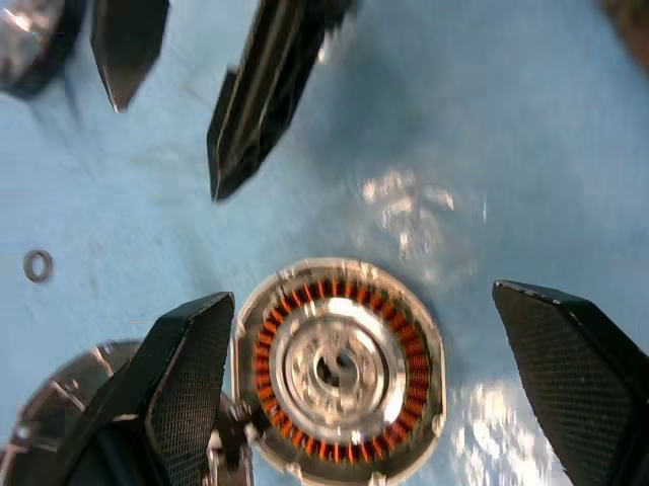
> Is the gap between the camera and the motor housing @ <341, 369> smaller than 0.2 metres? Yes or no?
Yes
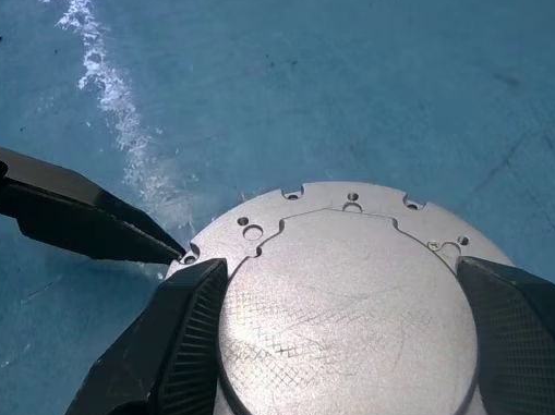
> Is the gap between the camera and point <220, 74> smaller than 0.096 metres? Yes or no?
No
